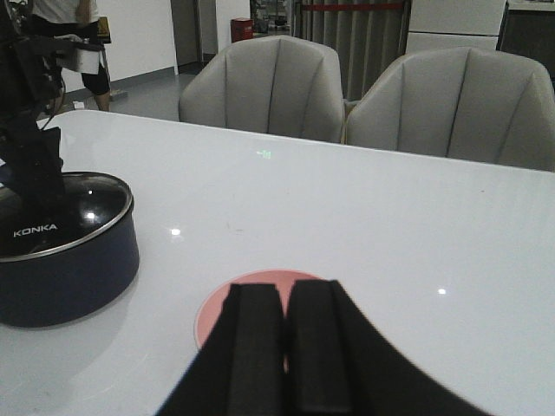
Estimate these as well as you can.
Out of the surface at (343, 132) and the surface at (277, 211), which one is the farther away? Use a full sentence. Of the surface at (343, 132) and the surface at (277, 211), the one sitting further away is the surface at (343, 132).
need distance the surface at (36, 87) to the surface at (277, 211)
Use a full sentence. The vector from the surface at (36, 87) to the surface at (277, 211) has a length of 0.359 m.
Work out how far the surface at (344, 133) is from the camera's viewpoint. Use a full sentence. Relative to the camera, the surface at (344, 133) sits at a depth of 1.081 m.
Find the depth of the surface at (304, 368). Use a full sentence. The surface at (304, 368) has a depth from the camera of 0.080 m.
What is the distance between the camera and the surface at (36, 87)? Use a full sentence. From where the picture was taken, the surface at (36, 87) is about 0.374 m away.
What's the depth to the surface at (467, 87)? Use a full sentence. The camera is separated from the surface at (467, 87) by 1.044 m.
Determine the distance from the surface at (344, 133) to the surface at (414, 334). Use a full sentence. The surface at (414, 334) lies at a distance from the surface at (344, 133) of about 0.730 m.
